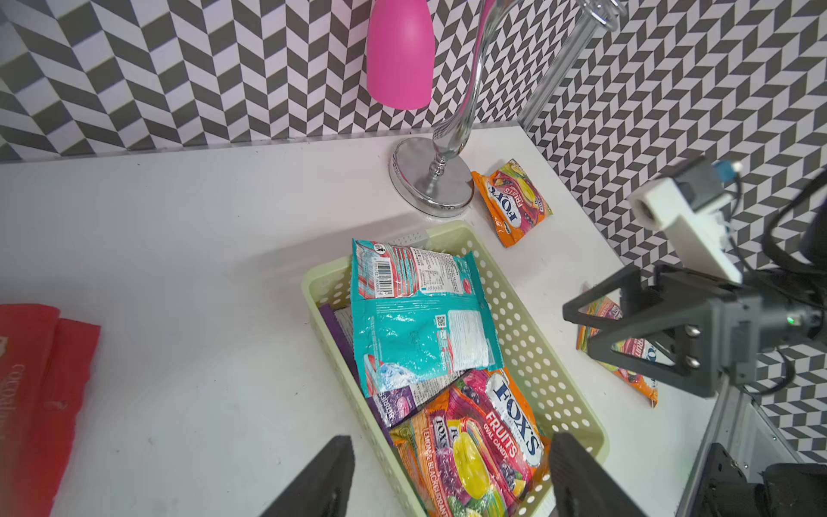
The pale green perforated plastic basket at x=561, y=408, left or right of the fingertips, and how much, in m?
0.151 m to the right

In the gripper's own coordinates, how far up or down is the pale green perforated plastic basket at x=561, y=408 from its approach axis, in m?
0.202 m down

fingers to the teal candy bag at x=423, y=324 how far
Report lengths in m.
0.209 m

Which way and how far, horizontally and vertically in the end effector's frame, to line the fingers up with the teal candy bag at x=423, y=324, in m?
0.011 m to the left, then 0.094 m down

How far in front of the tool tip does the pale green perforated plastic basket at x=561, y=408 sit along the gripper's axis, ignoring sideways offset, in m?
0.180 m

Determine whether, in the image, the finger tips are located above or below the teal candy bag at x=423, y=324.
below

